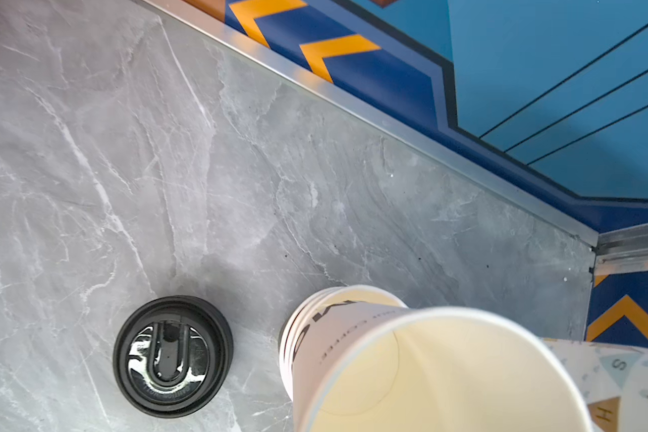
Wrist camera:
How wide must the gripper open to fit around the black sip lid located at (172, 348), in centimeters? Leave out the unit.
8.9
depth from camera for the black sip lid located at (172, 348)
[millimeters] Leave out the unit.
259
